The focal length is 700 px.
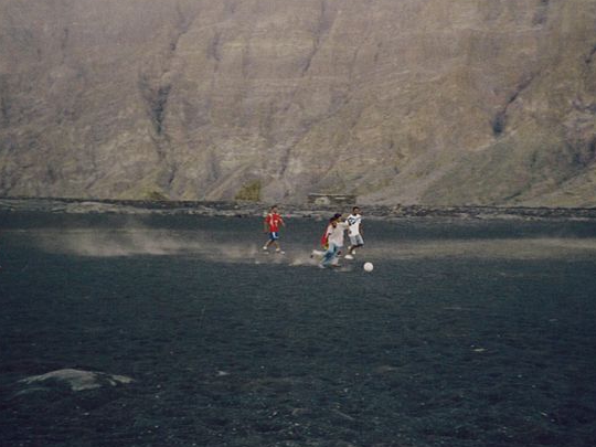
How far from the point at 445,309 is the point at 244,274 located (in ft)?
30.0

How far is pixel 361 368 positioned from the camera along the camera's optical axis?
11301 mm

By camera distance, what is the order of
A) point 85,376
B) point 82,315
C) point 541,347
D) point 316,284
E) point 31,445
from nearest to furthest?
point 31,445 → point 85,376 → point 541,347 → point 82,315 → point 316,284

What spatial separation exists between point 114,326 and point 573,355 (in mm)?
9087

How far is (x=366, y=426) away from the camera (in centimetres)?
854

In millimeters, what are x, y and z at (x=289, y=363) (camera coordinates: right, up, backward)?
(-129, -2312, -11583)

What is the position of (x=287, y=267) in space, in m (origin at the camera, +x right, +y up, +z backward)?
(-0.39, -1.69, -26.75)

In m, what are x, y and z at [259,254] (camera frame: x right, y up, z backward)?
(-1.76, -1.44, -32.76)

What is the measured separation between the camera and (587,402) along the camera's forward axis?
31.1 ft

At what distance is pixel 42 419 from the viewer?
879 centimetres

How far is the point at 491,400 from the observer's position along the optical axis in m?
9.60

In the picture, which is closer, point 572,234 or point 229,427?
point 229,427

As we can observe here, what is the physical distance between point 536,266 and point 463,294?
31.3ft

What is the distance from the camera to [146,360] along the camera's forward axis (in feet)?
38.8

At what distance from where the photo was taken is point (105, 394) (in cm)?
983

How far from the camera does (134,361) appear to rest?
11.7m

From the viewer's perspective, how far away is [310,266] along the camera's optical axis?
89.9 ft

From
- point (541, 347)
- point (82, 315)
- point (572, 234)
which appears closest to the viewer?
point (541, 347)

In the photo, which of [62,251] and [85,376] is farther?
[62,251]

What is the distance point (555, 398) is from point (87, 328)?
9.29 metres

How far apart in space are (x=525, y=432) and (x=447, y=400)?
4.70ft

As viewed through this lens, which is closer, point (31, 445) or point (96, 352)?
point (31, 445)

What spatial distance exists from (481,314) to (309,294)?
5.12 metres
